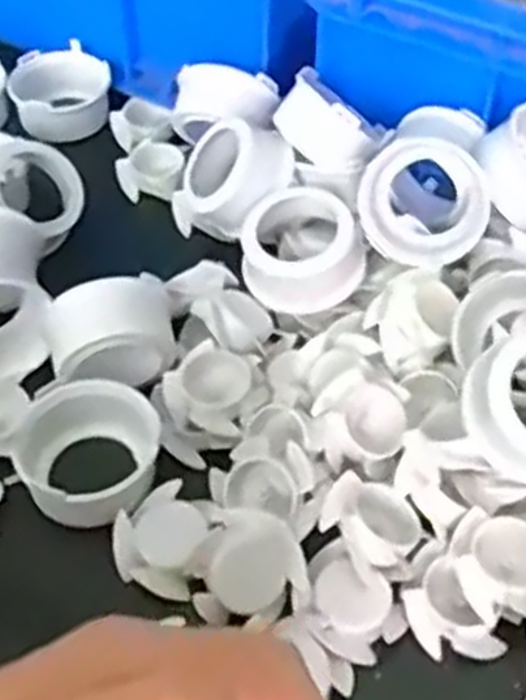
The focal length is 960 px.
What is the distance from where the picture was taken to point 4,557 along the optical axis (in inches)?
14.52

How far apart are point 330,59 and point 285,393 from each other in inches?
6.70

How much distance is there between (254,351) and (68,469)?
8.7cm

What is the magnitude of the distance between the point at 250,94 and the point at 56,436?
0.184 meters

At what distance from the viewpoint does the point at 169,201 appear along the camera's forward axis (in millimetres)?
477

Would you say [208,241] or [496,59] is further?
[208,241]

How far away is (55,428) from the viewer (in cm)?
39.3

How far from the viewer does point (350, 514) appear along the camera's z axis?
1.127 ft

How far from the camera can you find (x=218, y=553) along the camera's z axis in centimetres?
33.9

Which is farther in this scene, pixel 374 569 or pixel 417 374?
pixel 417 374

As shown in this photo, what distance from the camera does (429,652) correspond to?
0.343 meters

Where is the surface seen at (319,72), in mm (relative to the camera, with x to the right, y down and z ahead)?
(28, -135, 454)

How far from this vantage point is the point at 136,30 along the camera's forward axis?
50.5 centimetres

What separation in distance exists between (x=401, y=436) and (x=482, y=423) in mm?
39

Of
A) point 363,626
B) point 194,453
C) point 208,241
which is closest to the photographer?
point 363,626

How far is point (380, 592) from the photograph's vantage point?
1.120ft

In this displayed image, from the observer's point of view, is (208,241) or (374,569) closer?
(374,569)

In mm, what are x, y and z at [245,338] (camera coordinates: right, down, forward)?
(-7, -5, 397)

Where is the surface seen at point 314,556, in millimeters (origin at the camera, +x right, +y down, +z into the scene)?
(19, 75, 360)

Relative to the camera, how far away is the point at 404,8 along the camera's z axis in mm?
407

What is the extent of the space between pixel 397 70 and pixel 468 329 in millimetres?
142

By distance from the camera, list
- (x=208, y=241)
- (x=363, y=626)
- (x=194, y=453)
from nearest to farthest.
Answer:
(x=363, y=626)
(x=194, y=453)
(x=208, y=241)

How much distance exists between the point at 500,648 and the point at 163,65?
13.62 inches
